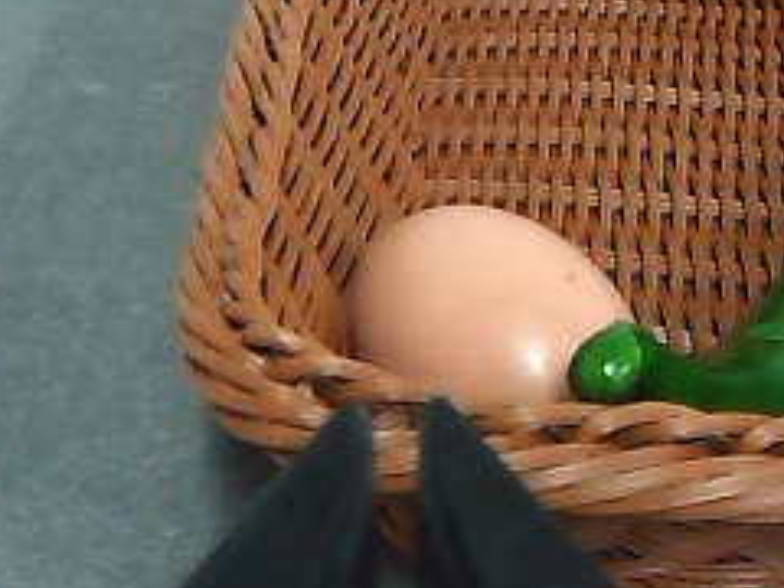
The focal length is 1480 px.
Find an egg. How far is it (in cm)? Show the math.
Pixel: (478, 302)
Edge pixels: (367, 252), (574, 348)
Size in the image = √((574 - 367)² + (348 - 252)²) = 228 px
True size ≈ 3.9 cm
Depth = focal length · true size / size in the image = 1480 · 3.9 / 228 = 25.3 cm
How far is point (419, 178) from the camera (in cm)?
32.6
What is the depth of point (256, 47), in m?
0.275
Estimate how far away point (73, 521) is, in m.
0.256
